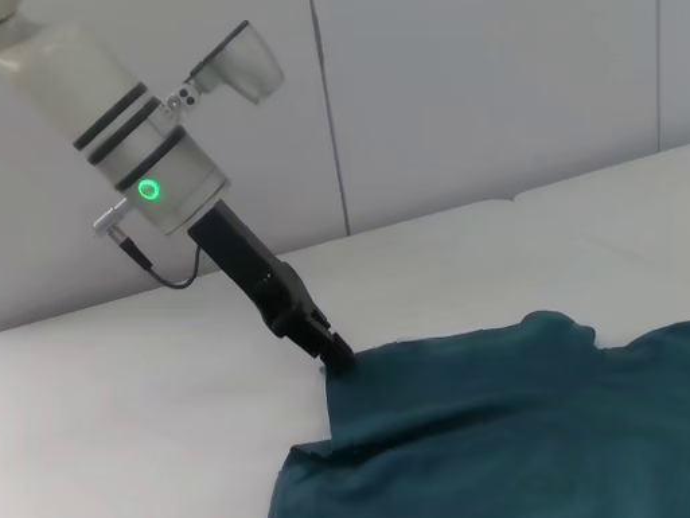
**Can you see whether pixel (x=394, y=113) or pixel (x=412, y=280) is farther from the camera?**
pixel (x=394, y=113)

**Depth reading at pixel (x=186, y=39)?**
74.6 centimeters

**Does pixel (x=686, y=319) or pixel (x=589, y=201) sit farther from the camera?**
pixel (x=589, y=201)

